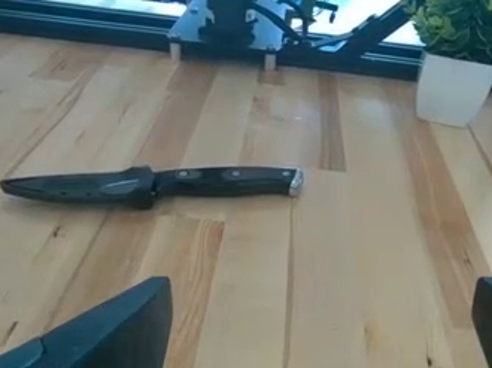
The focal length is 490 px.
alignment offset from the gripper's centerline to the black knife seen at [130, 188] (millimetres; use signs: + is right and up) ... -115, -37
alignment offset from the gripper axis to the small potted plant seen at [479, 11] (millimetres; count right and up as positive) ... +151, +79
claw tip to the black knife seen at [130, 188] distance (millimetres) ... 241
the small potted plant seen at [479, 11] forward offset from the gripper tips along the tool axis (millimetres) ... 346
